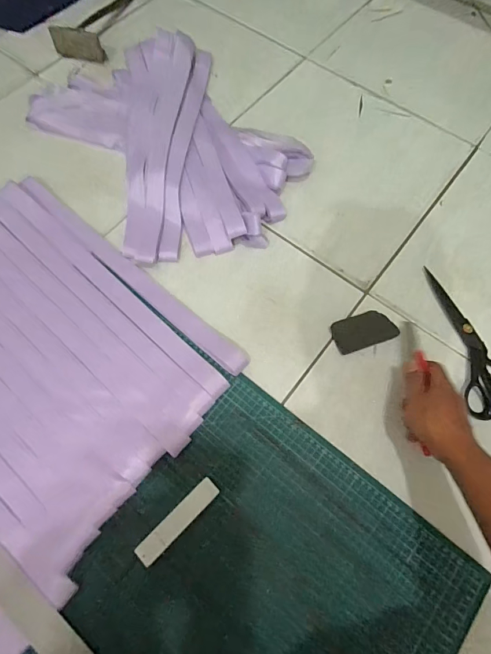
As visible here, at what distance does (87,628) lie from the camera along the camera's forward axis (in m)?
0.420

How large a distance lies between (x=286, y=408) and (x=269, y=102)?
601 millimetres

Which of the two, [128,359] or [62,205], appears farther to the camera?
[62,205]

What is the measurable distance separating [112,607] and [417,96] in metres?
0.991

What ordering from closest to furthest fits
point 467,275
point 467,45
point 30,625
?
point 30,625 < point 467,275 < point 467,45

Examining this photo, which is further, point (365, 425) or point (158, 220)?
point (158, 220)

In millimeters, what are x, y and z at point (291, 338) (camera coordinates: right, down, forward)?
(69, 17, 560)

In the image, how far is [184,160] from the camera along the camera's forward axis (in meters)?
0.632

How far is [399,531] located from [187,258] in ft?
1.579

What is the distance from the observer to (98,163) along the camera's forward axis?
659mm

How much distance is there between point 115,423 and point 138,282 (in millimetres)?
216

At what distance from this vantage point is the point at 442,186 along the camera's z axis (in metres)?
0.658

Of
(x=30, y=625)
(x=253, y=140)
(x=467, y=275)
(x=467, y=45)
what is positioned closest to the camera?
(x=30, y=625)

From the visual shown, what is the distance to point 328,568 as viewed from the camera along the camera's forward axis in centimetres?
44.8

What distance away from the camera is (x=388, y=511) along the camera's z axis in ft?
1.544

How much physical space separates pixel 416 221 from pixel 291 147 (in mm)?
248

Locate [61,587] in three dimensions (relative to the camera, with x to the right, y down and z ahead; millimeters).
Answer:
(-213, 301, 430)

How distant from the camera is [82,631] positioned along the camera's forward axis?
42.0cm

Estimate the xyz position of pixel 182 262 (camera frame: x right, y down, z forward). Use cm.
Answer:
(-10.2, -10.4, 59.8)

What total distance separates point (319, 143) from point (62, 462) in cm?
67.4

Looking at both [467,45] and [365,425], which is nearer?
[365,425]

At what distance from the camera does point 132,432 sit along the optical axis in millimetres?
492

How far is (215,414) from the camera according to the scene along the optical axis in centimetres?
51.0
